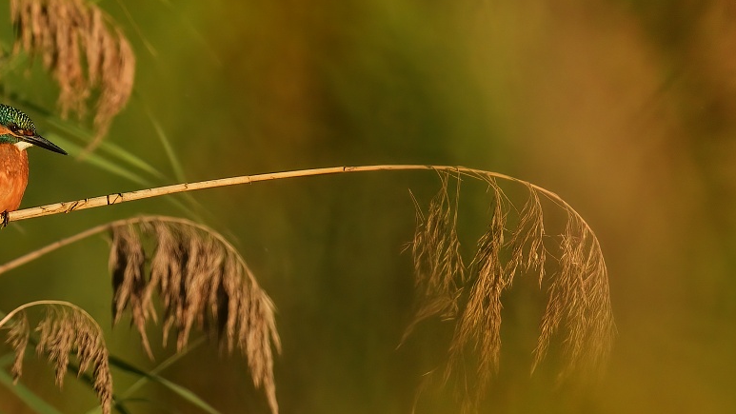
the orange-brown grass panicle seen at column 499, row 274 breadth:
0.187 m
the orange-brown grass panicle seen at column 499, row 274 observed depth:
1.085 m
